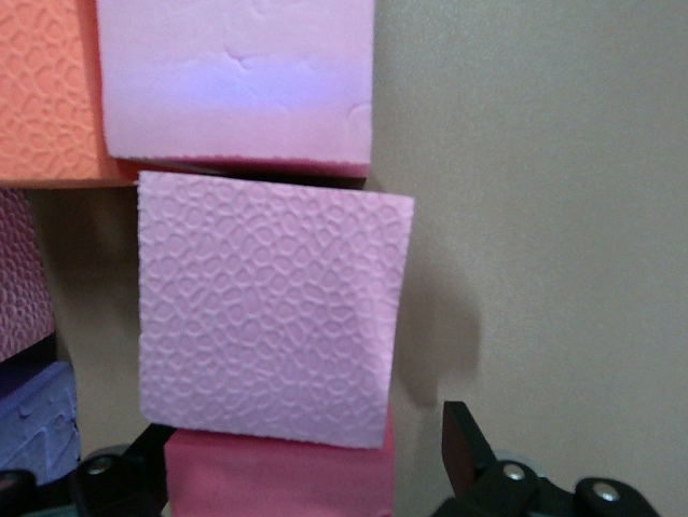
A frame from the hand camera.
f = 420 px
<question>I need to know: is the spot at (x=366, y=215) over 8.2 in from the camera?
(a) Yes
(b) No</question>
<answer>b</answer>
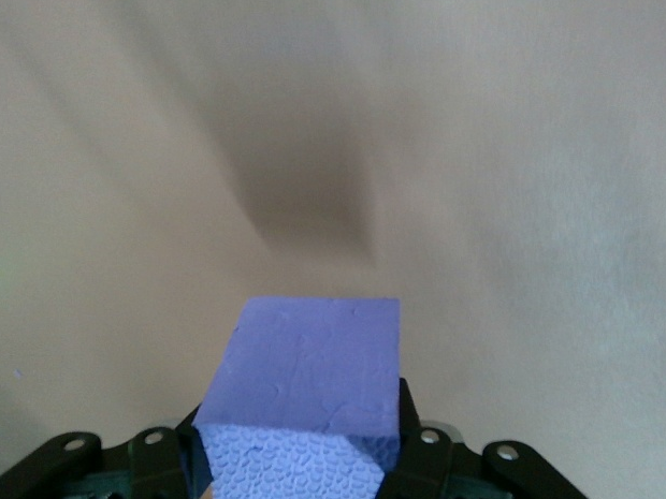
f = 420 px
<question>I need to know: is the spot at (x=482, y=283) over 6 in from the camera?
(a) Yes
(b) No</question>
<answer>a</answer>
